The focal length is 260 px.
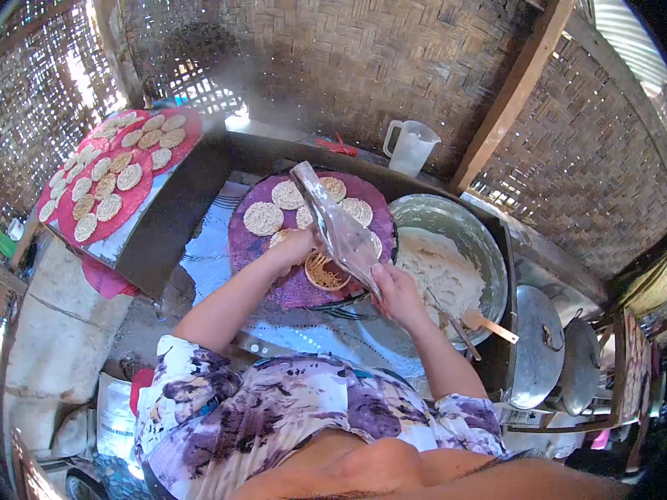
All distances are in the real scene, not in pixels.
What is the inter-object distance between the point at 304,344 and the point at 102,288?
26.28 inches

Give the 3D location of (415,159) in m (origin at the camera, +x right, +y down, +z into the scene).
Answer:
(0.253, -0.277, 0.724)

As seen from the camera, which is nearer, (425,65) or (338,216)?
(338,216)

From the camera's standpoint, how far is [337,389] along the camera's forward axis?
0.288 m

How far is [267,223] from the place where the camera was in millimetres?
504

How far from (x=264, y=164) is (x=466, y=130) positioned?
0.674 m

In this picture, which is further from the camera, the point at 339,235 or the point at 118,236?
the point at 118,236

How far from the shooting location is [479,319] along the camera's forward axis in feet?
1.798

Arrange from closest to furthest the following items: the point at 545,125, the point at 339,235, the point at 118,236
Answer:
1. the point at 339,235
2. the point at 118,236
3. the point at 545,125

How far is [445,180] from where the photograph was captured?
2.661ft

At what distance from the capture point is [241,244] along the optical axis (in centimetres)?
47.8

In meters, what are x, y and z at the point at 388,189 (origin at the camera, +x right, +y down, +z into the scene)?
(0.168, -0.182, 0.749)

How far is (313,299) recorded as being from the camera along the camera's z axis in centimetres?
45.3

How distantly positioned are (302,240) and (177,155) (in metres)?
0.448

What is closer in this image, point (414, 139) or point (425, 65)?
point (425, 65)

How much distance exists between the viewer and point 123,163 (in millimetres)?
486

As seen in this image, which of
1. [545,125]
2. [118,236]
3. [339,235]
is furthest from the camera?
[545,125]

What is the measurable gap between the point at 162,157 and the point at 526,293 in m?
1.177

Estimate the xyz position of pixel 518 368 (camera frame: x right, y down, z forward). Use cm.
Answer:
(56.5, 35.5, 56.1)

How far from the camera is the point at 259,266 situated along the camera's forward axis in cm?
35.4

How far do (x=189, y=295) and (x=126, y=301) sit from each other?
103.6 centimetres

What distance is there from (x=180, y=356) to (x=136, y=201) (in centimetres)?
41.9

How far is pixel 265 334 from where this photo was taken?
0.603 m
